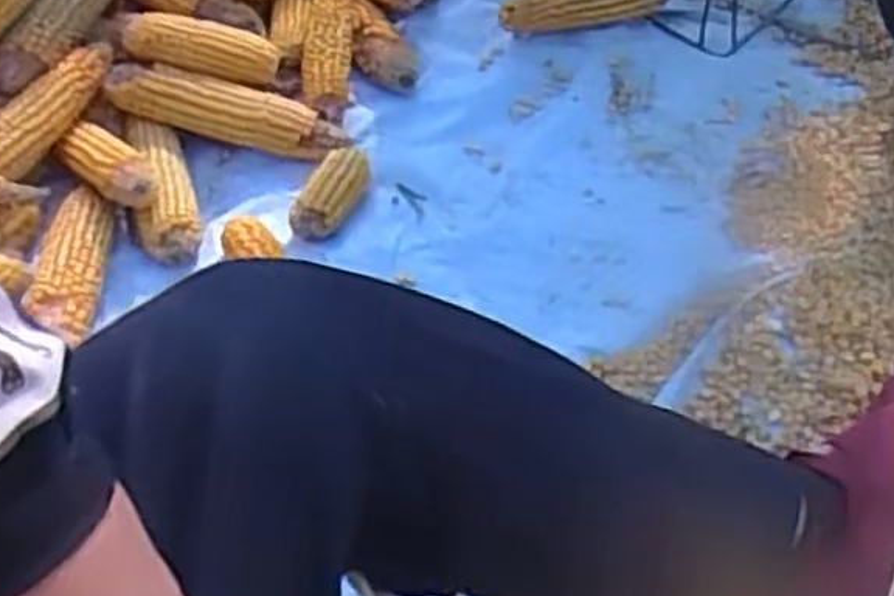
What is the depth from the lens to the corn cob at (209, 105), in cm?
99.5
